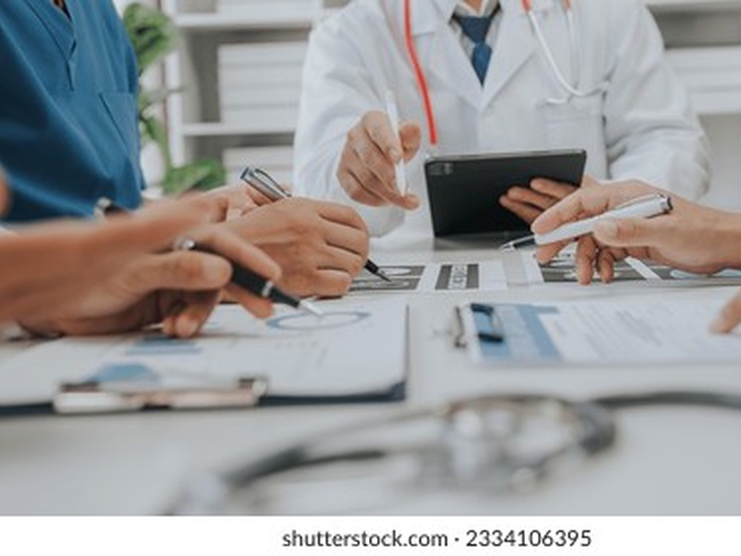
The pen at x=589, y=225 length?
Maybe 5.5 inches.

Order the black tablet at x=485, y=187 and the document at x=630, y=332 by distance to the camera: which is closest?
I'd say the document.

